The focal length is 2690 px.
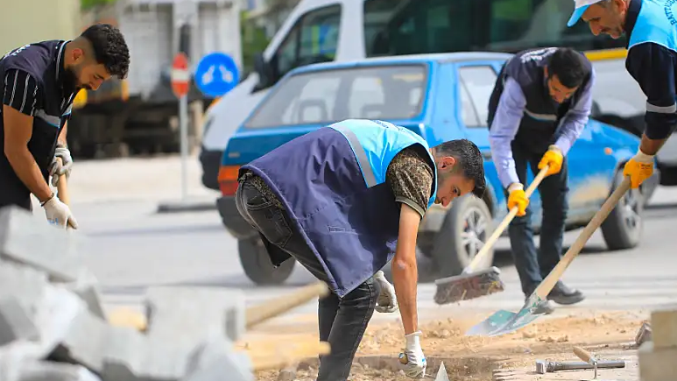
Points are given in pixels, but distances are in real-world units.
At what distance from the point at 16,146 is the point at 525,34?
781 inches

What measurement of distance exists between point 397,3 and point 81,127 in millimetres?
33805

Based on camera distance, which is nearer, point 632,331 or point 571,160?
point 632,331

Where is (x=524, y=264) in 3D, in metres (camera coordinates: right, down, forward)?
(1.21, 0.48, 17.50)

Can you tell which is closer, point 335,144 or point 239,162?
point 335,144

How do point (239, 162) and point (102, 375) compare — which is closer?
point (102, 375)

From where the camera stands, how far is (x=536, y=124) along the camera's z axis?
17.6 metres

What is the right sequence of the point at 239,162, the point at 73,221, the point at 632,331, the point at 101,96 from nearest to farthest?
the point at 73,221 → the point at 632,331 → the point at 239,162 → the point at 101,96

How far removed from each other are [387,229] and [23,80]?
1.73 m

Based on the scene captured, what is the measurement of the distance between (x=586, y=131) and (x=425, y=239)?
7.42ft

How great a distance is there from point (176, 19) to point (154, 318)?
180 feet

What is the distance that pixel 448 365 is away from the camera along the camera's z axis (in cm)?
1393

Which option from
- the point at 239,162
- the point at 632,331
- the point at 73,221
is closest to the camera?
the point at 73,221

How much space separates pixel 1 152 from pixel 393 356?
3.36m

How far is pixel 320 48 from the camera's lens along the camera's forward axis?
31755 mm

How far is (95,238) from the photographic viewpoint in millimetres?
31590

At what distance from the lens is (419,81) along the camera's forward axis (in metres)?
20.6

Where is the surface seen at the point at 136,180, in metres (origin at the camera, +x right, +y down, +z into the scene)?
(-3.84, -0.18, 51.16)

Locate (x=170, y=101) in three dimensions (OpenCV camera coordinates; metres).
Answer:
(-3.99, -2.12, 63.96)

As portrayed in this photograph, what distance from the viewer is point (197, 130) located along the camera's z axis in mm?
62757

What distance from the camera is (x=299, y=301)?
9.75 metres

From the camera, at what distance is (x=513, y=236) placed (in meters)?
17.6

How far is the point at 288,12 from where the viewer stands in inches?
3064
